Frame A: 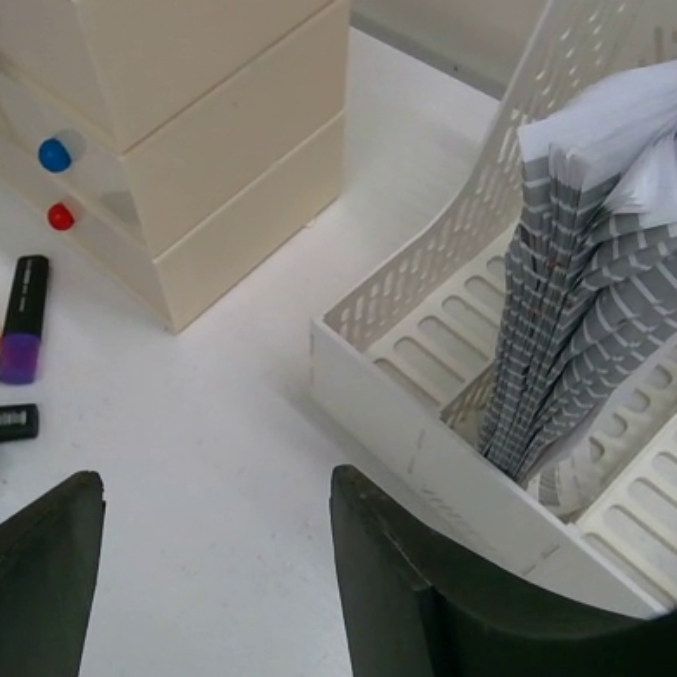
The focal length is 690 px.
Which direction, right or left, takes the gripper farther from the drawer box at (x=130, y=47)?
right
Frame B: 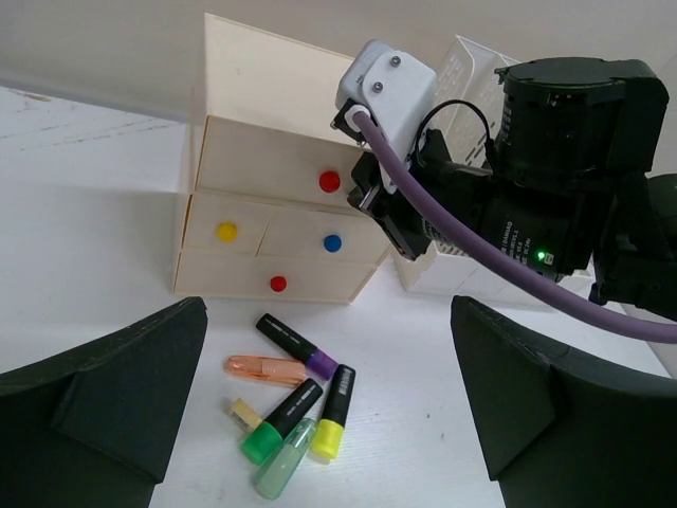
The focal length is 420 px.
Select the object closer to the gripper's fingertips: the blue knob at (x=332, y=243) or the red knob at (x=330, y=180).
red knob
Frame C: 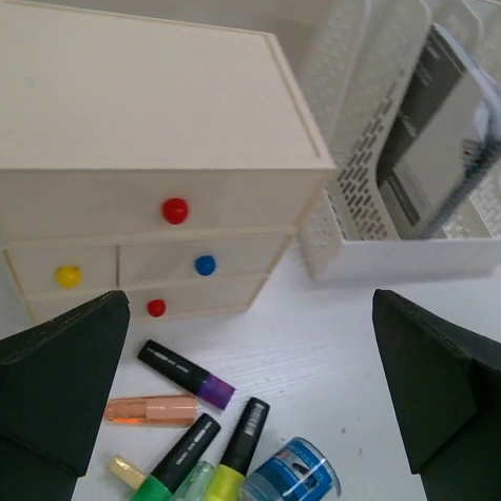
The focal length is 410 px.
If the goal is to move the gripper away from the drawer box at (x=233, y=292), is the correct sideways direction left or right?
right
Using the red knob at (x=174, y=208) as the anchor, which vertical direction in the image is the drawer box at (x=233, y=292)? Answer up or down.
down
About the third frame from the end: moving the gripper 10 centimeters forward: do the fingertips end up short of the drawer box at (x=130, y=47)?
yep
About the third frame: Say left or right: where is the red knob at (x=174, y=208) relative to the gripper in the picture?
left
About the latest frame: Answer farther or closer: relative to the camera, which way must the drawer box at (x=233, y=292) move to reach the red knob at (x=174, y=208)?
closer
